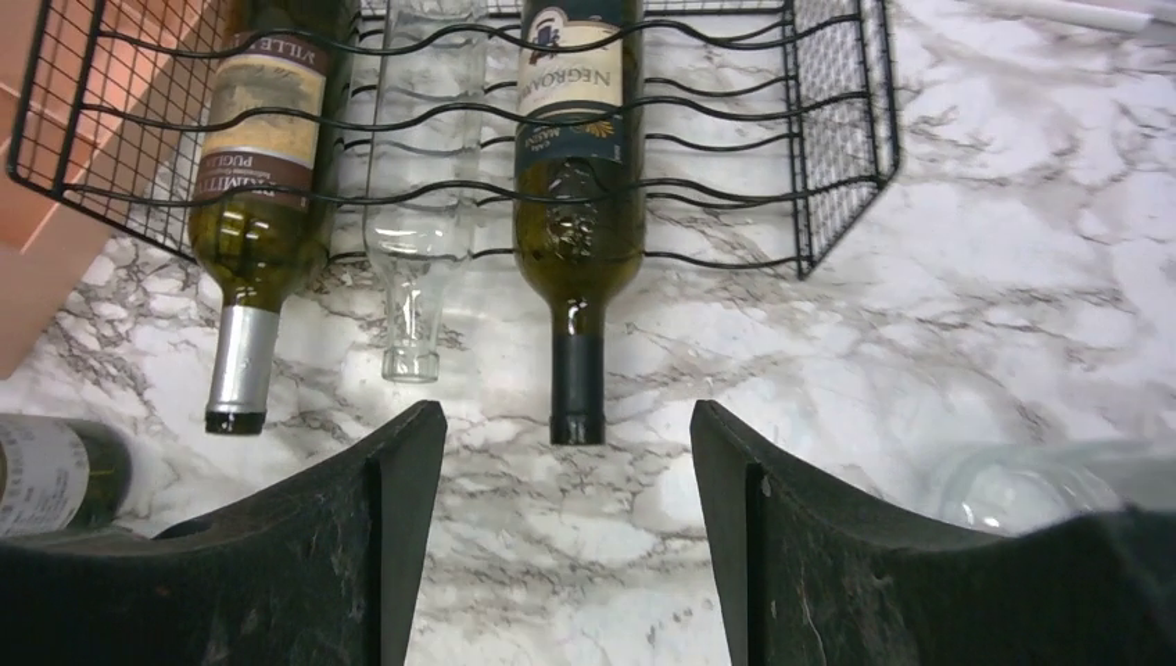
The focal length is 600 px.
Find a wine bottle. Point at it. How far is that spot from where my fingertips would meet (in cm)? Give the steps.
Where the fingertips would meet: at (570, 413), depth ≈ 14.9 cm
Wine bottle: at (63, 454), depth ≈ 32.0 cm
Ahead = object depth - fingertip depth = 32.0 - 14.9 = 17.1 cm
Right of the fingertips ≈ -27.9 cm
Down from the fingertips ≈ 4.4 cm
Straight-line distance = sqrt(ahead^2 + right^2 + down^2) = sqrt(17.1^2 + (-27.9)^2 + 4.4^2) = 33.0 cm
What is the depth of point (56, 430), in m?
0.326
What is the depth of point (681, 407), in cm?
36.4
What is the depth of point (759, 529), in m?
0.091
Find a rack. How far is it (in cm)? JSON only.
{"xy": [806, 117], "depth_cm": 39.8}
